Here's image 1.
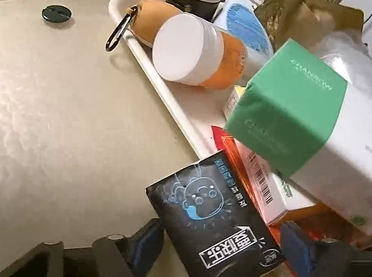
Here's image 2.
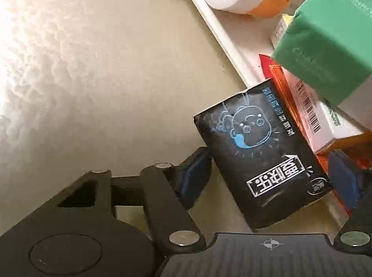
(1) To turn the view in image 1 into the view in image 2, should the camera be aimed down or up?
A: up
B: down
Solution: B
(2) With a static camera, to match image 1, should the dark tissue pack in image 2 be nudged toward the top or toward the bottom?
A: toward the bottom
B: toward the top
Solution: A
